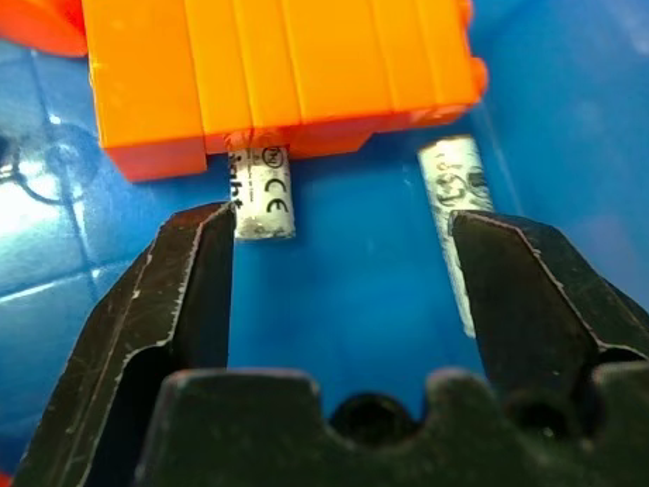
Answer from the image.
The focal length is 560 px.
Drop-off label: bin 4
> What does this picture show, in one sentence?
It shows my dark gripper over a blue surface with a ridged orange plastic object and two small printed cylinders that look like batteries.
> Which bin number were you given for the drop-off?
The drop-off is bin 4.
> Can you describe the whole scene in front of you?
I see a bright orange plastic object with ridges lying on a shiny blue surface, with part of a red-orange item at the top left. Two pale printed cylinders that look like batteries lie nearby, one partly under the orange object and one partly behind my right jaw. My dark, worn gripper jaws reach in from the bottom of the view.
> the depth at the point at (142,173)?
11.6cm.
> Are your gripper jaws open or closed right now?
Open
